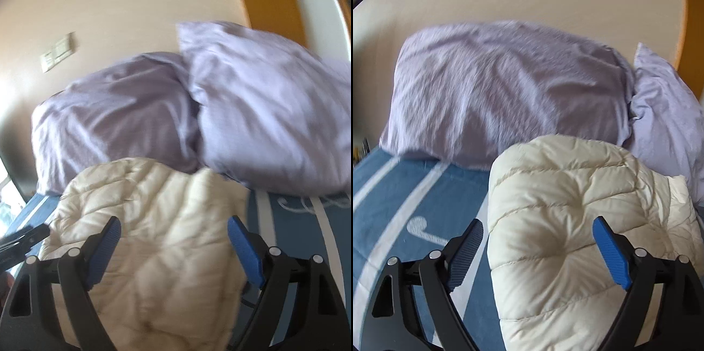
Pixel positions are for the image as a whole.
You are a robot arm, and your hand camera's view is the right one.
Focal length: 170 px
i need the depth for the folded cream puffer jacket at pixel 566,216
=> 147 mm
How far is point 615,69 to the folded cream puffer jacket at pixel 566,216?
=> 336 mm
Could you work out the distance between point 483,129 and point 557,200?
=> 189 mm
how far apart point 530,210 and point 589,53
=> 323 mm
